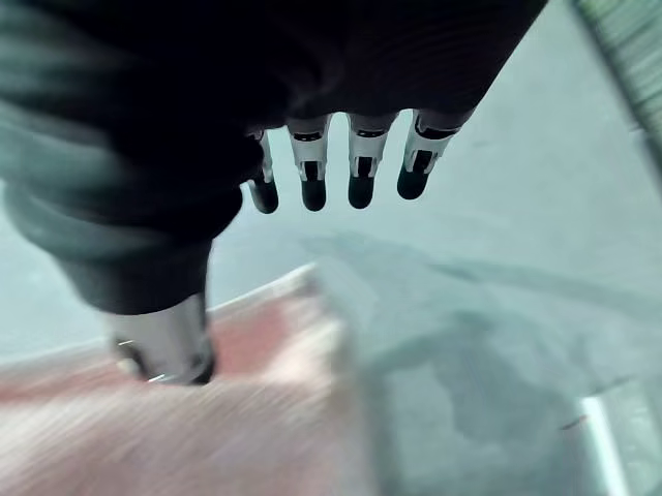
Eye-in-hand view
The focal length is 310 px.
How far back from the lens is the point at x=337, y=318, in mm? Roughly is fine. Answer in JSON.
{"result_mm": 201}

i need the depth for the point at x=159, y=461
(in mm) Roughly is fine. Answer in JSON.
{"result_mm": 137}

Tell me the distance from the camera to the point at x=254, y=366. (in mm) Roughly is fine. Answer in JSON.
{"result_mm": 169}

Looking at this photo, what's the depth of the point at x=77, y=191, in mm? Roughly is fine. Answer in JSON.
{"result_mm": 47}

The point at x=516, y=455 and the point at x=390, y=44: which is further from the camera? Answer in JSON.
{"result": "point at x=516, y=455"}

